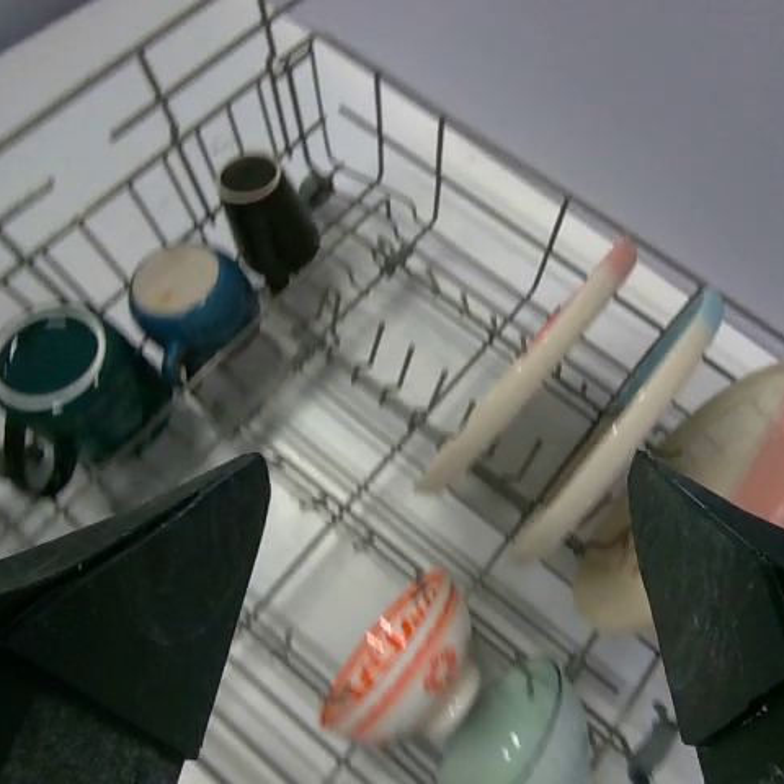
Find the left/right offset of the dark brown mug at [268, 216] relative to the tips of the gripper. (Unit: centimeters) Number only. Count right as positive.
-14.5
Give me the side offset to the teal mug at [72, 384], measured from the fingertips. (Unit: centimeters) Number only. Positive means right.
-23.8
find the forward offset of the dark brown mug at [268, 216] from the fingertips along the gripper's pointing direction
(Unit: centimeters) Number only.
31.9
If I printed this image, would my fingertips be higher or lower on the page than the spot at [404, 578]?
Higher
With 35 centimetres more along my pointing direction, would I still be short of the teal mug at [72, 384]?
No
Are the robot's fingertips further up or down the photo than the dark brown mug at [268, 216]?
Down
